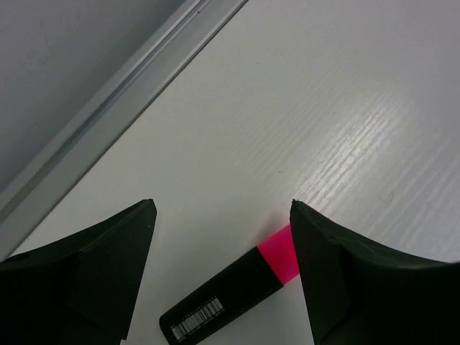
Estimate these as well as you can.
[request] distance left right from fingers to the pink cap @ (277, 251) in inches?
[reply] Right: 1.3 inches
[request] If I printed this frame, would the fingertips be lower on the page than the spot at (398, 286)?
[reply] No
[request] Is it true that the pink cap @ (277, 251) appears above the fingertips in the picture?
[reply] No
